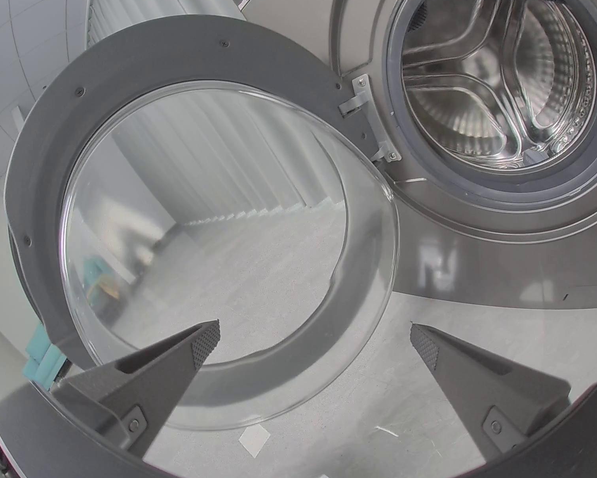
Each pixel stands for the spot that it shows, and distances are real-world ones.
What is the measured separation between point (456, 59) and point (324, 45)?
13.65 inches

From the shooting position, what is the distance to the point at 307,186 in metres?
1.137

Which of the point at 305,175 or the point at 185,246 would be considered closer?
the point at 305,175

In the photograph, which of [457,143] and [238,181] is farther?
[238,181]

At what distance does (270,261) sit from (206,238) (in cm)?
118.6

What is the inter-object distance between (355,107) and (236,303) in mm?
925

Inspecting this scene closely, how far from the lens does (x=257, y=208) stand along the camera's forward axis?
5.240 feet

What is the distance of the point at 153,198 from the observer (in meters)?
2.814

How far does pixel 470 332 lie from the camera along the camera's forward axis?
357 millimetres

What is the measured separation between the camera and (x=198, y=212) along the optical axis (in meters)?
2.338

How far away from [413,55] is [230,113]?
1.011 m

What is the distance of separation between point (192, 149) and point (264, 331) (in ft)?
4.894

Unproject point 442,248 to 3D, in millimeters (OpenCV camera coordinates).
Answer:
(264, 21, 330)

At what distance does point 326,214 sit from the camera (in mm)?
1092

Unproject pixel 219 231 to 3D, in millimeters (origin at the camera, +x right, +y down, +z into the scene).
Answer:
(-744, -69, 1894)

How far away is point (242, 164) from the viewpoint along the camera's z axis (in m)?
1.310

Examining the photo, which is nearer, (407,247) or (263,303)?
(407,247)

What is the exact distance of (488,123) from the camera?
0.322 meters

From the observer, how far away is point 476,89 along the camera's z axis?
28.8 centimetres

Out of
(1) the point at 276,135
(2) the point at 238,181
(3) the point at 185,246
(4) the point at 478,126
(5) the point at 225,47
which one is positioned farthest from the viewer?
(3) the point at 185,246

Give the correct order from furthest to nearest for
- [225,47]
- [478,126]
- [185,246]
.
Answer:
1. [185,246]
2. [478,126]
3. [225,47]

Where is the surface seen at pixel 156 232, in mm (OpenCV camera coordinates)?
(-2180, -67, 2833)

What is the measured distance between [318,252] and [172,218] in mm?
3003
